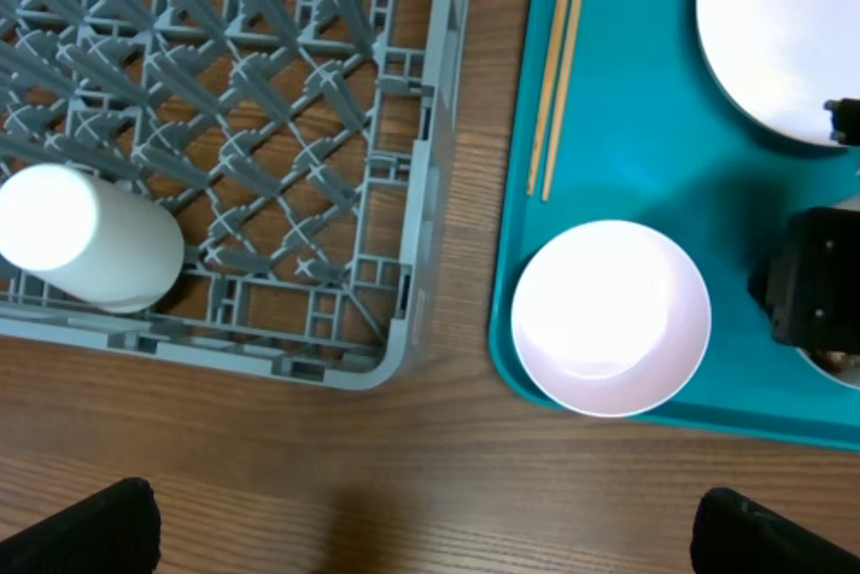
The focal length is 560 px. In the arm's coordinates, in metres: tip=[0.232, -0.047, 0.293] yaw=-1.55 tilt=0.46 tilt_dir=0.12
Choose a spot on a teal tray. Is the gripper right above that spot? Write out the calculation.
Teal tray: at (670, 165)
Going straight down, the gripper lands at: (448, 362)
Gap right in the picture ~ 0.152 m
Gap up in the picture ~ 0.137 m
Picture right, in the arm's axes = (cos(yaw), sin(yaw)) = (cos(-1.55), sin(-1.55)) = (0.021, -1.000)
Picture up, in the arm's axes = (-sin(yaw), cos(yaw)) = (1.000, 0.021)
Move = gap right * picture right + gap up * picture up = 0.152 * (0.021, -1.000) + 0.137 * (1.000, 0.021) = (0.140, -0.149) m
New position = tip + move = (0.232, -0.047) + (0.140, -0.149) = (0.372, -0.196) m
Length of the move = sqrt(0.140**2 + (-0.149)**2) = 0.204 m
Lined up (within 0.02 m)? 0.204 >= 0.02, so no
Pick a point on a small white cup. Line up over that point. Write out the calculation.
Small white cup: at (83, 234)
Going straight down, the gripper lands at: (448, 362)
Gap right in the picture ~ -0.182 m
Gap up in the picture ~ 0.073 m
Picture right, in the arm's axes = (cos(yaw), sin(yaw)) = (cos(-1.55), sin(-1.55)) = (0.021, -1.000)
Picture up, in the arm's axes = (-sin(yaw), cos(yaw)) = (1.000, 0.021)
Move = gap right * picture right + gap up * picture up = -0.182 * (0.021, -1.000) + 0.073 * (1.000, 0.021) = (0.069, 0.184) m
New position = tip + move = (0.232, -0.047) + (0.069, 0.184) = (0.301, 0.137) m
Length of the move = sqrt(0.069**2 + 0.184**2) = 0.197 m
Lined up to begin with (within 0.02 m)? 0.197 >= 0.02, so no
